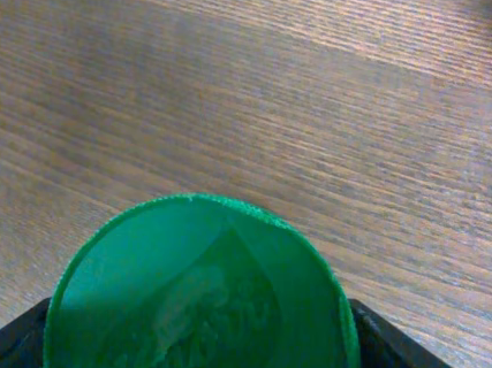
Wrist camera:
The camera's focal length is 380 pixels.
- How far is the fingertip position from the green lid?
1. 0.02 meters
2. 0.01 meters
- 1. 0.02 meters
